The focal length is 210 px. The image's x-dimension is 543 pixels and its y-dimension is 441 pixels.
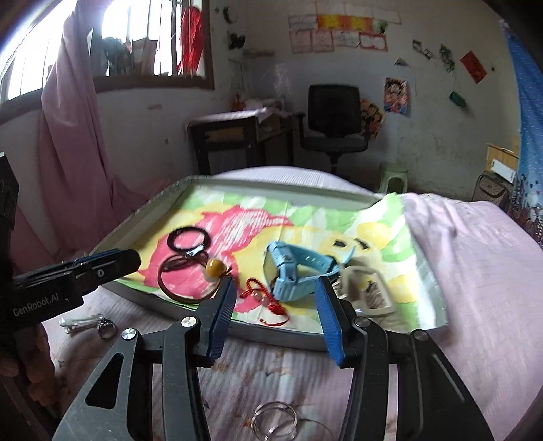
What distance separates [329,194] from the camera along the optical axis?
12.95 inches

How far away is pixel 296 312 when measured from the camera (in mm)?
163

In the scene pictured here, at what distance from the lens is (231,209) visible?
0.31 m

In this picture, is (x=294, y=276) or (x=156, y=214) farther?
(x=156, y=214)

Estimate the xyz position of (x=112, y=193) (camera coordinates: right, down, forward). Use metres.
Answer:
(-0.513, -0.112, 0.515)

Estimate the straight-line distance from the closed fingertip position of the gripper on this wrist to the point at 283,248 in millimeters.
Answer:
49

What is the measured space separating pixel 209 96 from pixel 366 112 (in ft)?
4.63

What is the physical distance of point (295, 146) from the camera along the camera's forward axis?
6.383 ft

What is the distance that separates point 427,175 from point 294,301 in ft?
7.54

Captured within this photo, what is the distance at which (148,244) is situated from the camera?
231mm

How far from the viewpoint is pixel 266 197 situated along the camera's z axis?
0.34 metres

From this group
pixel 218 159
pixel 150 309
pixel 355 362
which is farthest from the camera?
pixel 218 159

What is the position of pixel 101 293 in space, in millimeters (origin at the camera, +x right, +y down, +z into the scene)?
(-182, 69, 158)

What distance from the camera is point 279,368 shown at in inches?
4.92

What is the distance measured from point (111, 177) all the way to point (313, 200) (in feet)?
1.99

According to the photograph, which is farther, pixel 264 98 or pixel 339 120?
pixel 264 98

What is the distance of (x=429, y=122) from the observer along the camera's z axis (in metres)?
1.42

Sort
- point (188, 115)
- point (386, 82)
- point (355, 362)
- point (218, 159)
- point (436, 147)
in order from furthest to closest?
point (436, 147)
point (386, 82)
point (218, 159)
point (188, 115)
point (355, 362)

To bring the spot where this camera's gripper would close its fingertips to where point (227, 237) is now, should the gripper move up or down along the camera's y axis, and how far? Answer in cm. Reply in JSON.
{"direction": "up", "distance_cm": 2.6}

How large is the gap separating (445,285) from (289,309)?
0.21 m

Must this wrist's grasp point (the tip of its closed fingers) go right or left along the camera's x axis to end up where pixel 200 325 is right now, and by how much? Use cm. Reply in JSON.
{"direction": "left", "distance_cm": 3.0}

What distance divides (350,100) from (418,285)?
174.2cm

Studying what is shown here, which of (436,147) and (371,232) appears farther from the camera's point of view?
(436,147)

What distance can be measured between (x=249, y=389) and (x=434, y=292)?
17.5 cm

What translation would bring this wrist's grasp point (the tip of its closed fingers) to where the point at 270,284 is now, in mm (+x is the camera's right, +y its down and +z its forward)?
(-3, 11, 47)

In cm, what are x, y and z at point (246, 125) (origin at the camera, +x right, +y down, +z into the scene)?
(-12.3, -49.1, 89.3)

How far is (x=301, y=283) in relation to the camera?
157 mm
